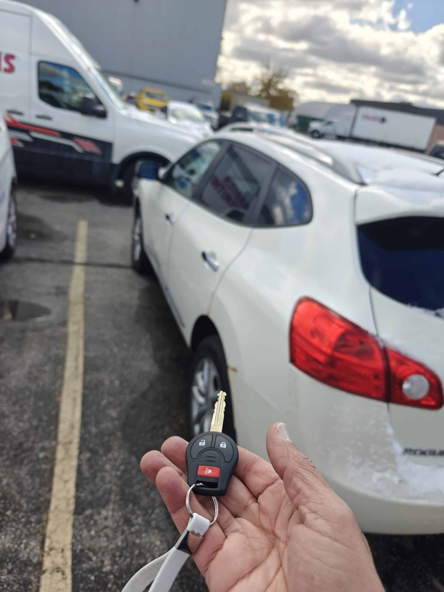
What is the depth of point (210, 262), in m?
1.937
